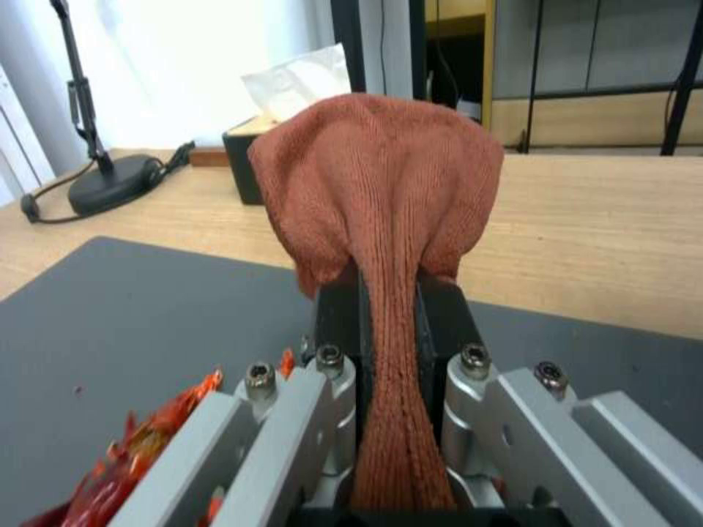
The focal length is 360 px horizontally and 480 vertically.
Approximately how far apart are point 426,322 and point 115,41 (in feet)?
3.052

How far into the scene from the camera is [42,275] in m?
0.461

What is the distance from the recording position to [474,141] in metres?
0.150

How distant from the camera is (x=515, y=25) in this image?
2146 mm

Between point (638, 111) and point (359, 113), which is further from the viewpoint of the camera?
point (638, 111)

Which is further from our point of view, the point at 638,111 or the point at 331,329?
the point at 638,111

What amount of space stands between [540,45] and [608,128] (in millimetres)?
575

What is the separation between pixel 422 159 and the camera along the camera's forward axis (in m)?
0.141

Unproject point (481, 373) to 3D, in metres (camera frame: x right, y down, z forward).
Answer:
(0.031, 0.019, 0.085)

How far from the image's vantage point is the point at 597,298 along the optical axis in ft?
0.926

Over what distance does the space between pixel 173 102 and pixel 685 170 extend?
86.9cm

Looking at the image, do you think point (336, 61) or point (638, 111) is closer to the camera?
point (336, 61)

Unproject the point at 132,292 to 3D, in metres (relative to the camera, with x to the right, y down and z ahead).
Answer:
(-0.244, 0.023, 0.396)

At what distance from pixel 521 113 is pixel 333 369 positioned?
2.571 meters

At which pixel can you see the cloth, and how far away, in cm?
(381, 211), 12.6 cm

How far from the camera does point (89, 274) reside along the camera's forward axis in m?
0.442

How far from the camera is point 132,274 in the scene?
0.423 m

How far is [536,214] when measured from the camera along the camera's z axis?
37.6cm
